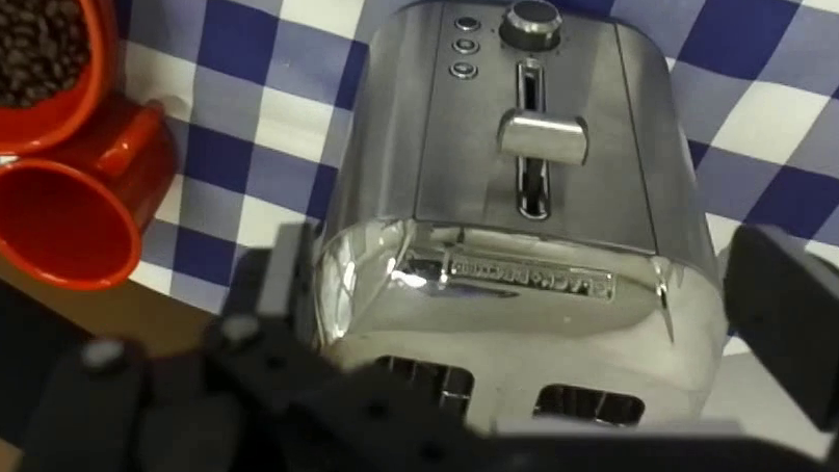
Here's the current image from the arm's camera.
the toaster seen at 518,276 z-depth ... 25.0cm
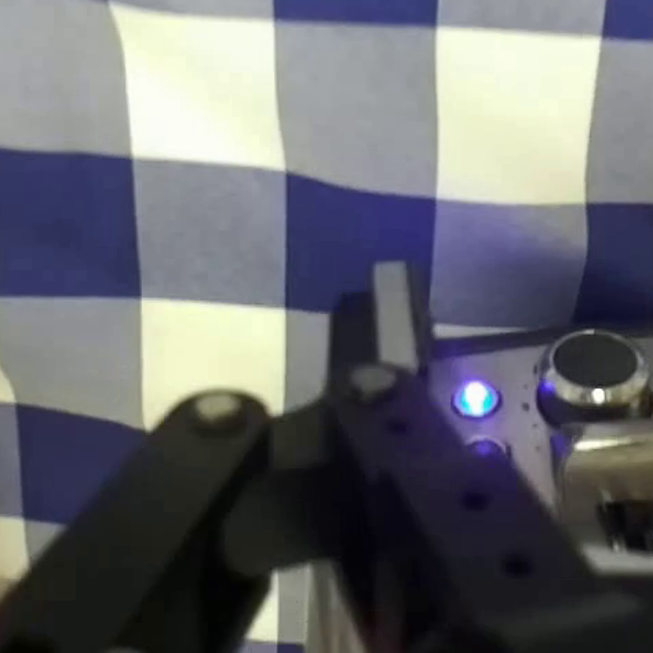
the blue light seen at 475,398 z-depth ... 24.1cm
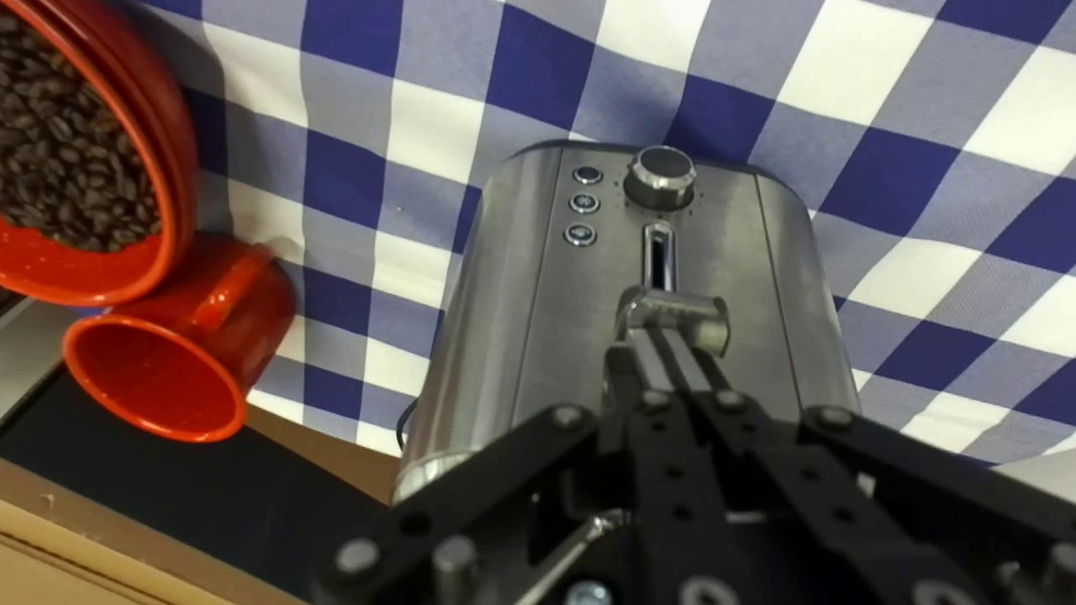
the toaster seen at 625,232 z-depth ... 21.8cm
